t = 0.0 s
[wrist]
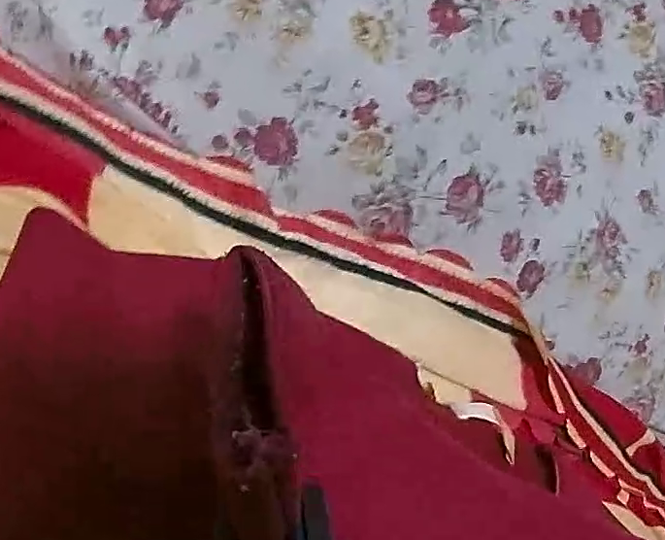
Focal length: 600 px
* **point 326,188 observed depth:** 31.7 cm
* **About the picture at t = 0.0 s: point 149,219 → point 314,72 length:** 11.8 cm
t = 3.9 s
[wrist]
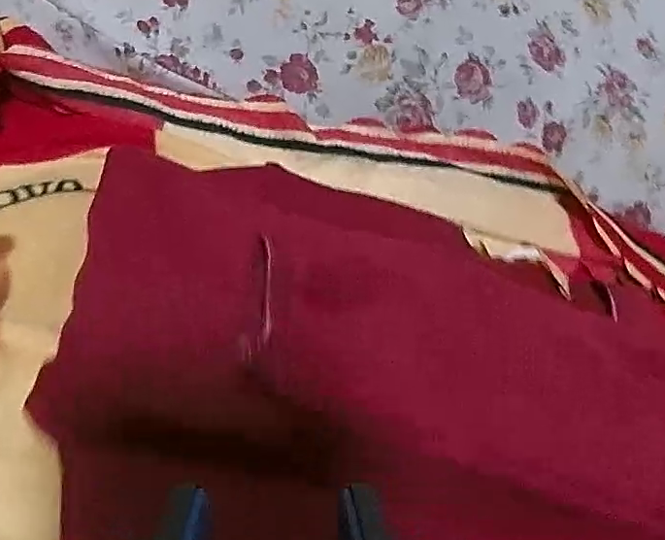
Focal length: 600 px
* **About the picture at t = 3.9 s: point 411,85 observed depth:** 36.8 cm
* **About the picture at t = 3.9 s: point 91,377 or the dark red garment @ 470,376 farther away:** the dark red garment @ 470,376
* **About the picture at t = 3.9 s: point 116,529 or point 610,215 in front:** point 116,529
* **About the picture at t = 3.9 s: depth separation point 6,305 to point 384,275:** 5.4 cm
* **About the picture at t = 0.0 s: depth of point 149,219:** 25.9 cm
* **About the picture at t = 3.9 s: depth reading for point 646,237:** 39.4 cm
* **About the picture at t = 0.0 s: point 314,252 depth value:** 30.4 cm
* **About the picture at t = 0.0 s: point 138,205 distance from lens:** 26.0 cm
